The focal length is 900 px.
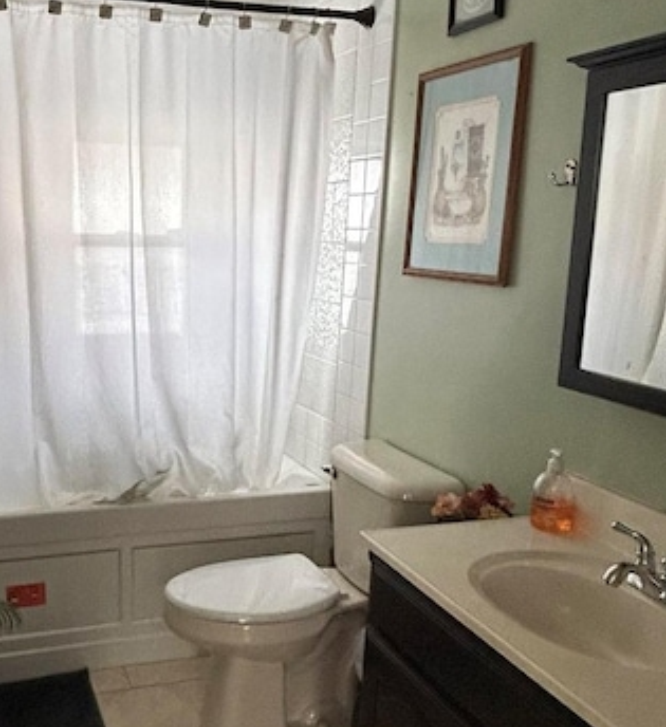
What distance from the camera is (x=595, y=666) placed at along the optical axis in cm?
128

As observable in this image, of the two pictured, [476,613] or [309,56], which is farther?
[309,56]

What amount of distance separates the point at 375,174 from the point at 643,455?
1381 mm

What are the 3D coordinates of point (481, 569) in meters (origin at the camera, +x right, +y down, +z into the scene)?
(0.28, 0.39, 1.67)

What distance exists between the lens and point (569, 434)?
192 cm

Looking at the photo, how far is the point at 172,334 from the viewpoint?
2834 millimetres

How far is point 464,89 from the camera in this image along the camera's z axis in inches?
92.0

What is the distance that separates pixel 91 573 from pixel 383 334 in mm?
1177

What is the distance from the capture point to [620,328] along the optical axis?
173 centimetres

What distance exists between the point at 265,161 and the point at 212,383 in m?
0.72

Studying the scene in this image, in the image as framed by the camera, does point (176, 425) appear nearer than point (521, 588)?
No

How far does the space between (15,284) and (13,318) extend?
3.9 inches

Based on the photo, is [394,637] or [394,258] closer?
[394,637]

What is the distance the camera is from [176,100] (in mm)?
2777

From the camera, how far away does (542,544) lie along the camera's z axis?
1788 millimetres

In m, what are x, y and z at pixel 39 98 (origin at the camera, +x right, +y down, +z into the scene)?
(-0.84, -0.75, 2.61)

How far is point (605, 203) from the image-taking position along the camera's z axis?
1783 millimetres

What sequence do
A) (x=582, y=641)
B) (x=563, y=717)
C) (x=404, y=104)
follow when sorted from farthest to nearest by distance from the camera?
(x=404, y=104)
(x=582, y=641)
(x=563, y=717)

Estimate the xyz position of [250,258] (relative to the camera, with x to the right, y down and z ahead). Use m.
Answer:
(-0.27, -0.33, 2.91)

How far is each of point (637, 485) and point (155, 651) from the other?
176cm

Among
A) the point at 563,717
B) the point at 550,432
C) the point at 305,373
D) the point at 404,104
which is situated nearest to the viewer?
the point at 563,717

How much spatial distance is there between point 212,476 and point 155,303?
0.59m

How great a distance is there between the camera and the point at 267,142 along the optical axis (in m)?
2.90
